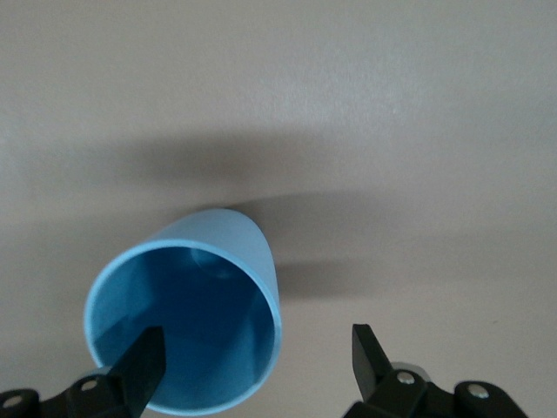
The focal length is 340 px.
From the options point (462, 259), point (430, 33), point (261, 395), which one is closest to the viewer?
point (430, 33)

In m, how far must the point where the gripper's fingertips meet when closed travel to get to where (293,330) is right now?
0.091

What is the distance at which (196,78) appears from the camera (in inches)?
8.15

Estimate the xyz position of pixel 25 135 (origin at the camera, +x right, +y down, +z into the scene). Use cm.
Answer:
(-16.5, -4.9, 21.6)

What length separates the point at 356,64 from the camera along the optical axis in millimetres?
204

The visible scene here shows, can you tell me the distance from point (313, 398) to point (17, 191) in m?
0.261

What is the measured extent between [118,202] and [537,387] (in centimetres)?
33.9

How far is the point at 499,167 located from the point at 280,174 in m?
0.143

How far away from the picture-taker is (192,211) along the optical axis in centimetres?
22.7

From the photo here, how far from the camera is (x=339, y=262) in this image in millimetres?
235

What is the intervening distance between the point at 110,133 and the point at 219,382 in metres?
0.164

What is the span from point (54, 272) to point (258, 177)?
0.530ft

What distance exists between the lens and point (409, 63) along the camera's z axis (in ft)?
0.668

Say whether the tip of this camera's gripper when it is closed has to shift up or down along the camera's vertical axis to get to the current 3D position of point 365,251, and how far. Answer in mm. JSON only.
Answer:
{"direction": "up", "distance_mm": 32}

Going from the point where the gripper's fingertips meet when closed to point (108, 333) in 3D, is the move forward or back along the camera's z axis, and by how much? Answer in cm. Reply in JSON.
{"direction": "back", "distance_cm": 2.0}

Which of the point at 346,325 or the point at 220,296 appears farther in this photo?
the point at 346,325

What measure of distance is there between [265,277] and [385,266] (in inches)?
4.92

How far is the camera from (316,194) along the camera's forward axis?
8.80 inches

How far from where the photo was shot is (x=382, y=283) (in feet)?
0.781

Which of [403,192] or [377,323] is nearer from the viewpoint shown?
[403,192]

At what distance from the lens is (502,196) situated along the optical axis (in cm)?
22.2

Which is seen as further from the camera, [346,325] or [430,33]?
[346,325]

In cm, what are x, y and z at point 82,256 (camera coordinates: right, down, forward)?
(-14.0, 3.2, 23.5)

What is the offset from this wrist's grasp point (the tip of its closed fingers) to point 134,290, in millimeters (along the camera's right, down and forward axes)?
(-63, -19, 5)

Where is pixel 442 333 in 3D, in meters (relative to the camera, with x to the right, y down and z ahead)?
(0.119, 0.091, 0.247)

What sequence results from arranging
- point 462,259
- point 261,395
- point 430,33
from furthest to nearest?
point 261,395 > point 462,259 > point 430,33

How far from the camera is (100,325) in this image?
139 mm
